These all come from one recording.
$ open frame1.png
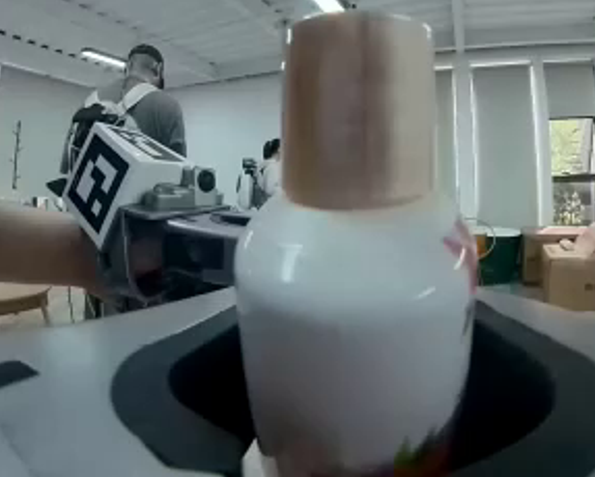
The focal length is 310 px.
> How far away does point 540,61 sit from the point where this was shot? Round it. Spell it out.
two hundred ninety-three centimetres
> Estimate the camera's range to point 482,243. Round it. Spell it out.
two hundred eighty-five centimetres
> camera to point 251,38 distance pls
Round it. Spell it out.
four hundred four centimetres
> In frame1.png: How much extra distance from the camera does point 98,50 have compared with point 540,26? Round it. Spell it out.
one hundred fourteen centimetres
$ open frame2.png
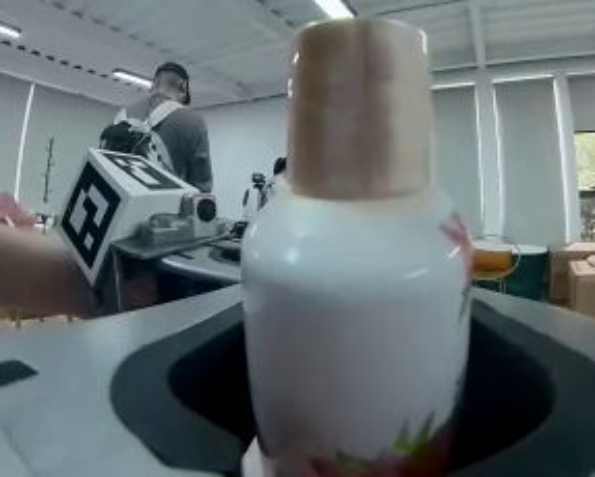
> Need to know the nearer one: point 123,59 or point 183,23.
point 183,23
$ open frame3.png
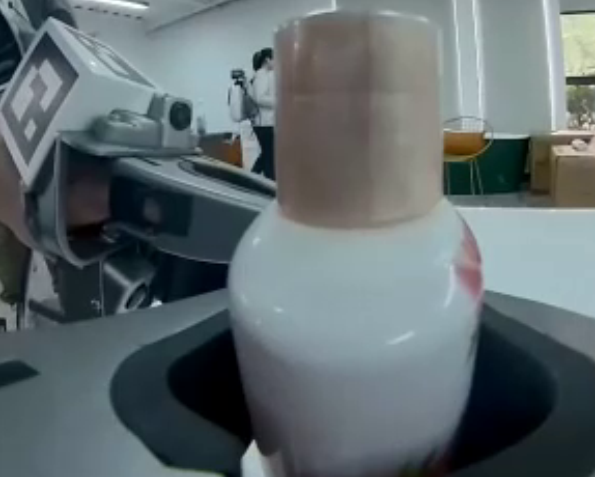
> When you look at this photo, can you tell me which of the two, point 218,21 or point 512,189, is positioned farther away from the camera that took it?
point 218,21
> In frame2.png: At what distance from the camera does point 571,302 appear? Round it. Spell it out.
two hundred thirty-six centimetres
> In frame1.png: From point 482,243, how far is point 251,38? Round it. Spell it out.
four hundred thirteen centimetres
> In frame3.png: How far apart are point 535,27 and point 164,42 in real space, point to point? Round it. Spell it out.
six hundred eighty-eight centimetres
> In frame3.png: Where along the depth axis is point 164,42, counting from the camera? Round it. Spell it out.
five hundred seventy-eight centimetres
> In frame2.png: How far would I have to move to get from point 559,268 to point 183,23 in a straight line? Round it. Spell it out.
five hundred twenty-three centimetres
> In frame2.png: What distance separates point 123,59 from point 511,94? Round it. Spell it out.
five hundred eighty-eight centimetres
